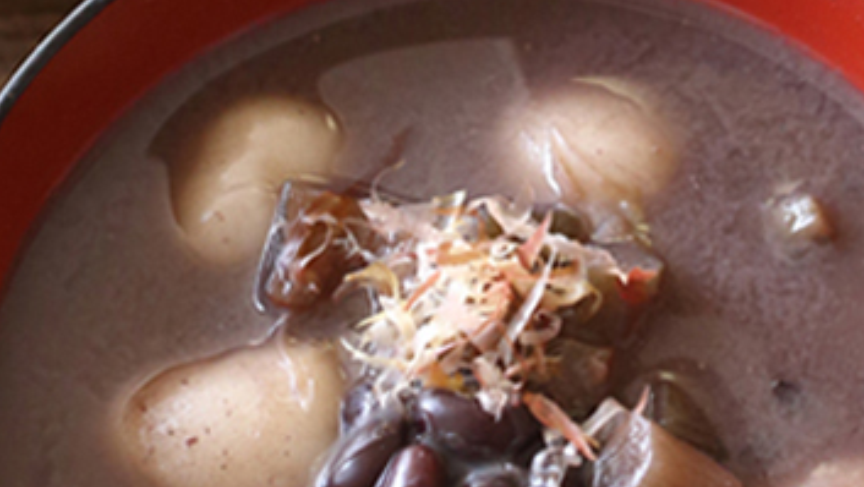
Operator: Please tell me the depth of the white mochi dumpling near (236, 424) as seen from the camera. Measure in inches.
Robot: 10.9 in
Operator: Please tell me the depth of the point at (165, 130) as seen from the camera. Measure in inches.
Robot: 12.0 in
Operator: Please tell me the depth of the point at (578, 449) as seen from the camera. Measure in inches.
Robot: 10.7 in
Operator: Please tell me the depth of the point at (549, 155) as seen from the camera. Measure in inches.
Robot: 11.6 in
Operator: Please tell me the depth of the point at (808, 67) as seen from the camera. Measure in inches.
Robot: 11.9 in
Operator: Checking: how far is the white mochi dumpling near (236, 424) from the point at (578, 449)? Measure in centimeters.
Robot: 3.6 cm
